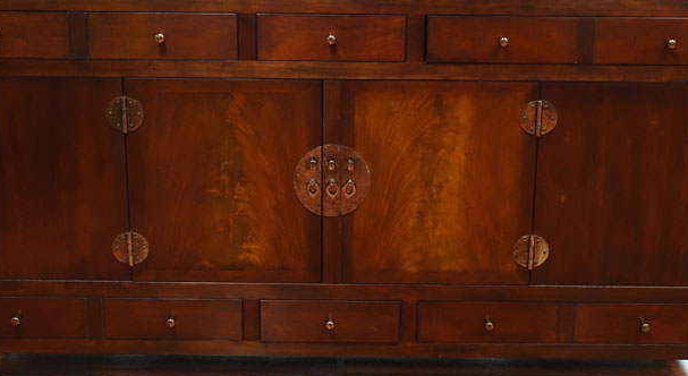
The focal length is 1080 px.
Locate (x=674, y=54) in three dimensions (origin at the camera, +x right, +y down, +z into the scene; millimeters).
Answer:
(687, -276, 2249)

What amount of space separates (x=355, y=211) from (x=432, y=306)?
29 centimetres

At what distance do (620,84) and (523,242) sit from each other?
15.9 inches

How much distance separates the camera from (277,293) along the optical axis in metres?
2.44

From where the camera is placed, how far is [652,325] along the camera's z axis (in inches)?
96.7

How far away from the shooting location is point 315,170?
92.3 inches

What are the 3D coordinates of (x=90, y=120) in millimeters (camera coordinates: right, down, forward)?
(-541, -144, 2306)

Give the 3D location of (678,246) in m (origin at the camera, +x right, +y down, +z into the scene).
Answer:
(0.74, 0.13, 2.39)

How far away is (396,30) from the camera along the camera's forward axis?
2.23 meters

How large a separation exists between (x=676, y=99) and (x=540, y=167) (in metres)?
0.32

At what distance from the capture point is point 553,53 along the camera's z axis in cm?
225

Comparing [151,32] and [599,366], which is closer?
[151,32]

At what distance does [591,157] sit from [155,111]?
937 millimetres

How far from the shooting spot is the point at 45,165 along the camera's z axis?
234cm

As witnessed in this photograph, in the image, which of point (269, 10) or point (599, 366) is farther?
point (599, 366)

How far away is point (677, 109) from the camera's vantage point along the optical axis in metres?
2.29

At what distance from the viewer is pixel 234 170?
235cm

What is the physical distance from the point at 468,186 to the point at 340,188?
0.28 meters

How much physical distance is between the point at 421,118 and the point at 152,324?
770mm

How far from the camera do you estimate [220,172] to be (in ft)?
7.71
